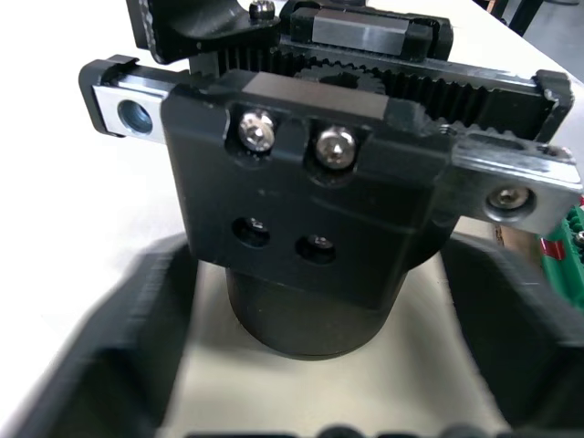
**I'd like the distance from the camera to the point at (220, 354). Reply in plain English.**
In camera coordinates, the point at (220, 354) has a depth of 3.5 inches.

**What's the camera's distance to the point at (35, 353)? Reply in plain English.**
The point at (35, 353) is at a depth of 3.3 inches.

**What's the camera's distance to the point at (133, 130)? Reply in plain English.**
The point at (133, 130) sits 2.7 inches from the camera.

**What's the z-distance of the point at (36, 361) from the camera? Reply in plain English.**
The point at (36, 361) lies at roughly 3.3 inches from the camera.

